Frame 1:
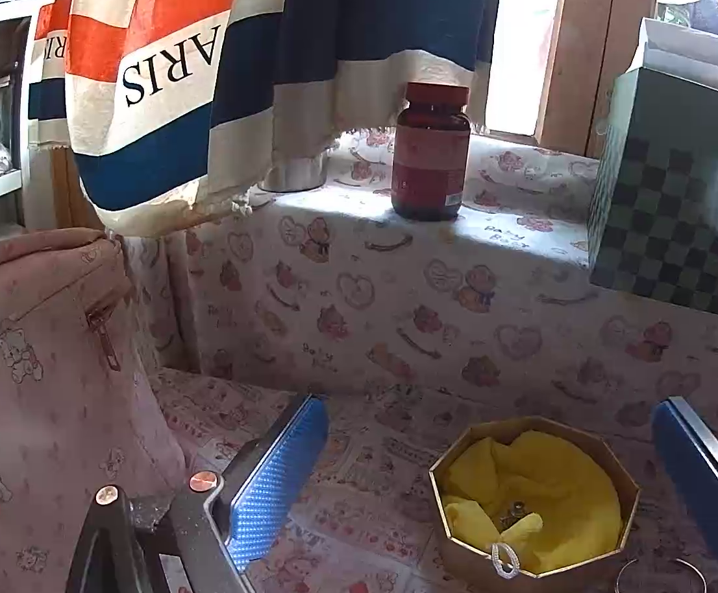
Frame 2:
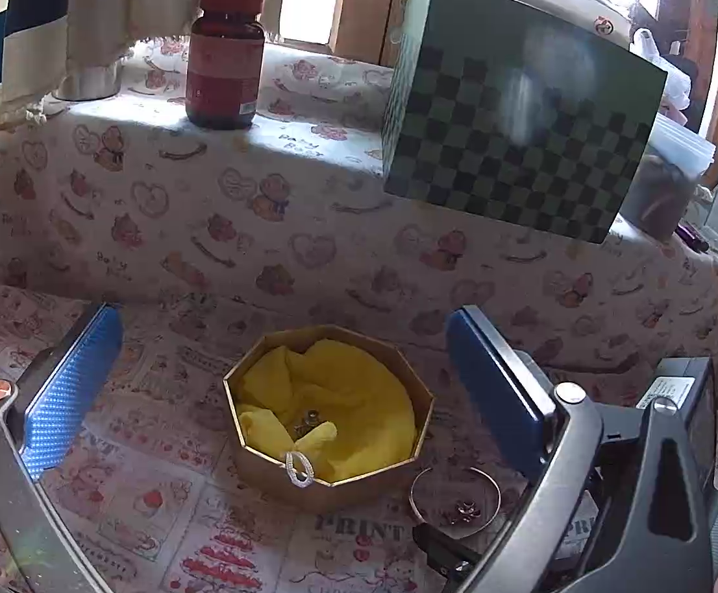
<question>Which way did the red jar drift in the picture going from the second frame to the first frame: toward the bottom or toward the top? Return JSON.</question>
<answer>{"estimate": "toward the bottom"}</answer>
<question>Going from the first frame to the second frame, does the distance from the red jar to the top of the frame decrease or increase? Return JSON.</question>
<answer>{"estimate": "decrease"}</answer>
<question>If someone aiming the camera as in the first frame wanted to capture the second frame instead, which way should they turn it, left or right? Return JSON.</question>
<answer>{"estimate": "right"}</answer>
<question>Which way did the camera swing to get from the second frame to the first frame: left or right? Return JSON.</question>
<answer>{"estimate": "left"}</answer>
